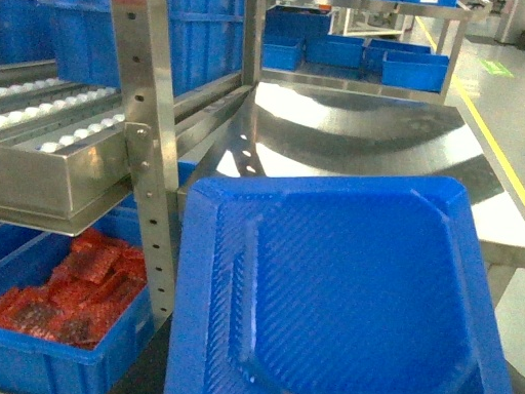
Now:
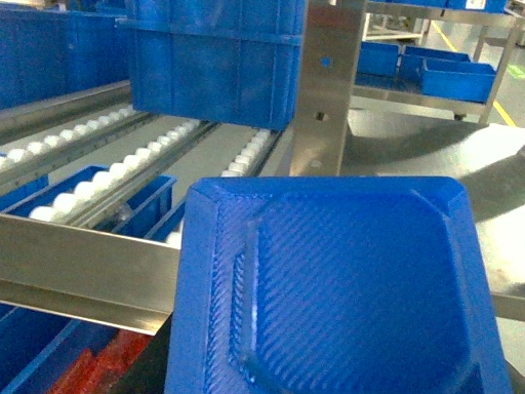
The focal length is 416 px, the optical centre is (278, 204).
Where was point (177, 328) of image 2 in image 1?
on the gripper
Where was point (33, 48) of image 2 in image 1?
out of view
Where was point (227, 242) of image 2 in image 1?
moved
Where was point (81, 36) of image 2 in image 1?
[14, 15]
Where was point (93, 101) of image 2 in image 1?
[25, 72]
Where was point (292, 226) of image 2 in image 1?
moved
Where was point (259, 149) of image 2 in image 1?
hidden
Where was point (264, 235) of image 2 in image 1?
moved
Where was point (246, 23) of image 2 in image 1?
hidden
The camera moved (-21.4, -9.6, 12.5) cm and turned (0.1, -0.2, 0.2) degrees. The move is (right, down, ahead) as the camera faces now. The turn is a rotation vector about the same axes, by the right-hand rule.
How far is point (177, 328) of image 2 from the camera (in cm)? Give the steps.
Same point in image 1: it moves with the camera, so can't triangulate
Depth ≈ 6.8 cm
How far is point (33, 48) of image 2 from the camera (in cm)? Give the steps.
Same point in image 1: out of view, so can't triangulate
Depth ≈ 72.8 cm
